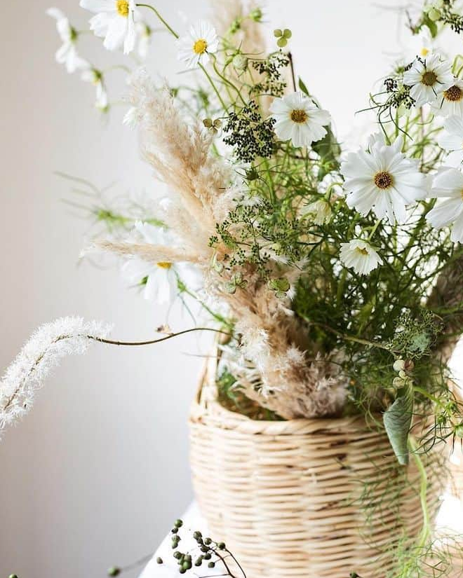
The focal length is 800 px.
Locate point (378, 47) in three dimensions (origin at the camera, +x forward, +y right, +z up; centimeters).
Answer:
(114, 21, 35)

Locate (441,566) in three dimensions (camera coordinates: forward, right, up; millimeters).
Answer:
(856, 227, -300)

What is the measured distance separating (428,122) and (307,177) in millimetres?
130

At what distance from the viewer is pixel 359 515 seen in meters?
0.75

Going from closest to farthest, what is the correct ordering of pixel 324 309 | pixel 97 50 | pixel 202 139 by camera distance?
pixel 202 139
pixel 324 309
pixel 97 50

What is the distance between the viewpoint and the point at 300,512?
0.75 m

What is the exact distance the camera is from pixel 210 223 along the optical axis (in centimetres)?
65

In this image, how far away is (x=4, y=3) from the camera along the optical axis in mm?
1243

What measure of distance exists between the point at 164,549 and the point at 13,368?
1.80 feet

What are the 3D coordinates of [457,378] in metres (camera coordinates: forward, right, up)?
(1.08, 0.31, -0.12)

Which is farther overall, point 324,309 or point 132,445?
point 132,445

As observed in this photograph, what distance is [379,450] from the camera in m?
0.75

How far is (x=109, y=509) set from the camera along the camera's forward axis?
1.32 metres

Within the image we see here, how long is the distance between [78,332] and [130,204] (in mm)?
617

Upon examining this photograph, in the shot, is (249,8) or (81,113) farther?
(81,113)

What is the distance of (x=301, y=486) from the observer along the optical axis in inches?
29.3

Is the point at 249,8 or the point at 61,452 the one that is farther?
the point at 61,452

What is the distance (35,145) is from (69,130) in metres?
0.06

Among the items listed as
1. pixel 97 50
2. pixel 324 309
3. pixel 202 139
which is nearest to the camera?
pixel 202 139

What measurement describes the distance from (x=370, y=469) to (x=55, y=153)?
29.6 inches

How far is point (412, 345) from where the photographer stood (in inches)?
25.5

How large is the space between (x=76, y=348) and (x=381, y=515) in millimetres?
334

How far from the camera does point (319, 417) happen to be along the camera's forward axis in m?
0.76
